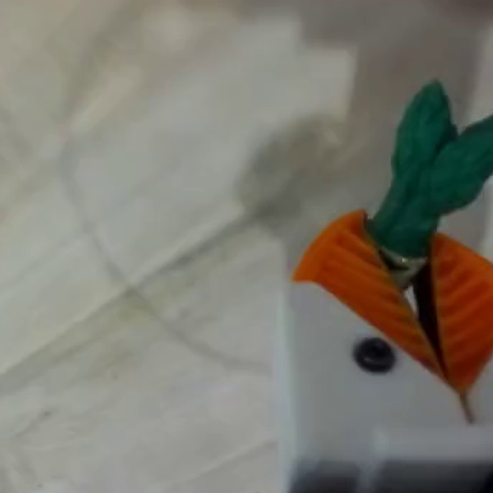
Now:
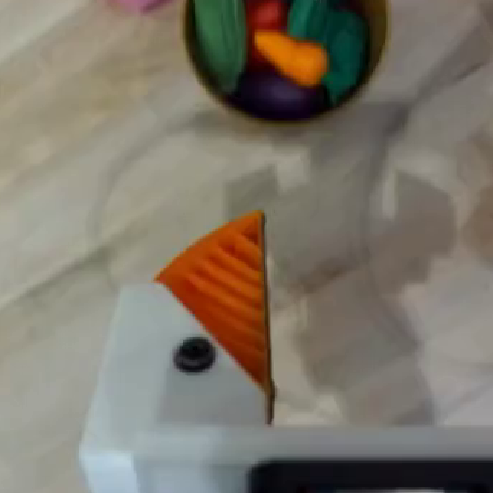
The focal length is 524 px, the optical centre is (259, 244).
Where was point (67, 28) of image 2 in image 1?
out of view
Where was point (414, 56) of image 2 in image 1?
out of view
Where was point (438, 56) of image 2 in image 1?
out of view
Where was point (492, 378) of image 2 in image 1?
out of view
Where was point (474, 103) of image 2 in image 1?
out of view
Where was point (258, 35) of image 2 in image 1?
out of view
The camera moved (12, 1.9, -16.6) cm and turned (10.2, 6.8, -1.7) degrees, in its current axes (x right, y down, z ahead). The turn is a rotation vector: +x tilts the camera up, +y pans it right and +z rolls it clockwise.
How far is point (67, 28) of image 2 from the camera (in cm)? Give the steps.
In image 1: out of view, so can't triangulate
Estimated depth ≈ 48.3 cm
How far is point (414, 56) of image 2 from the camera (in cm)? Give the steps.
In image 1: out of view, so can't triangulate
Estimated depth ≈ 45.9 cm
